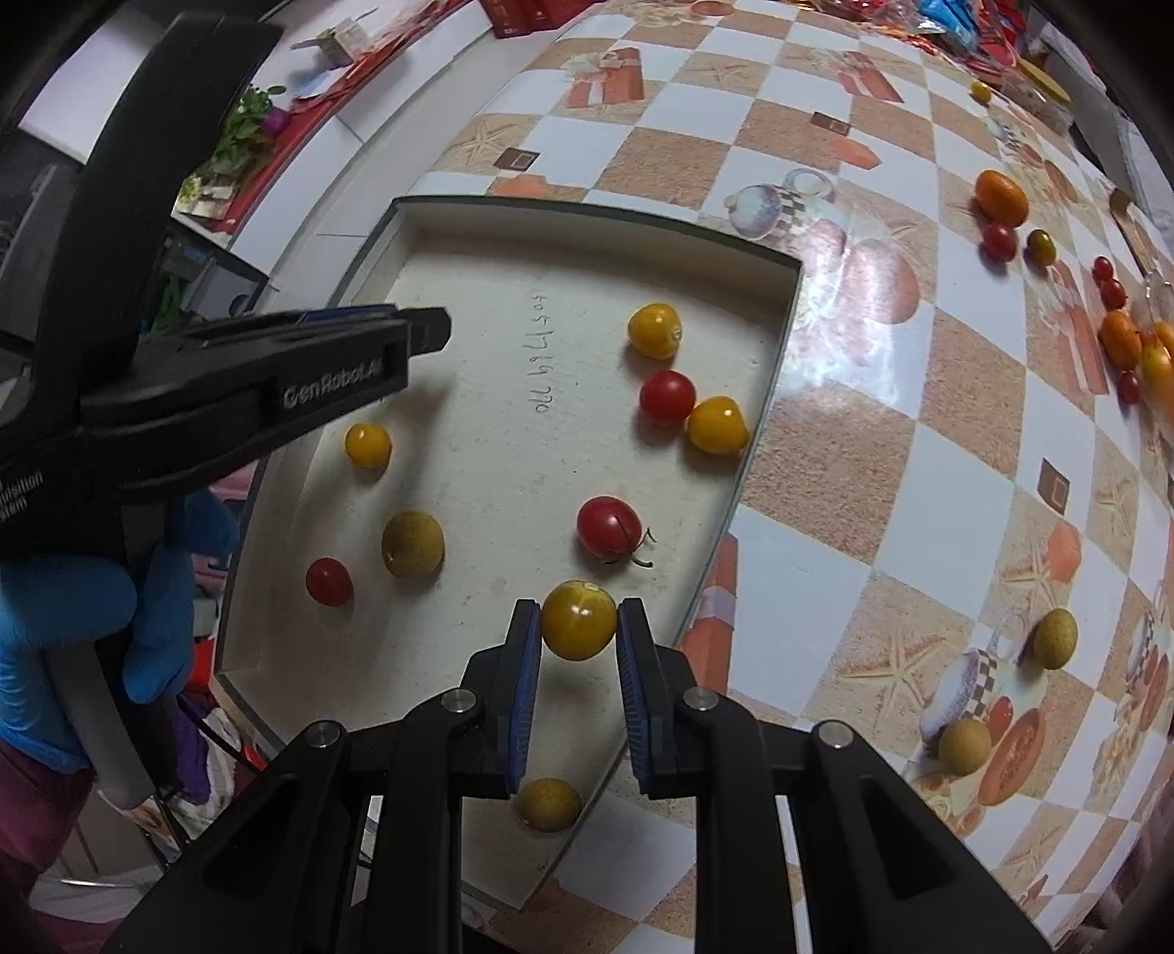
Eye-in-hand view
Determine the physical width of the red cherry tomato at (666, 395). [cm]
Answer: Close to 2.1 centimetres.
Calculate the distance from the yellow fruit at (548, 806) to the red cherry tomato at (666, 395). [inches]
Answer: About 6.4 inches, straight-line.
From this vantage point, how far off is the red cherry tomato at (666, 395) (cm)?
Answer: About 15.7 centimetres.
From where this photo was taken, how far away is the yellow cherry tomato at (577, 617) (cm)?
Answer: Somewhere near 11.4 centimetres.
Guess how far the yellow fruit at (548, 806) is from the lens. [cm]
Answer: About 14.5 centimetres.
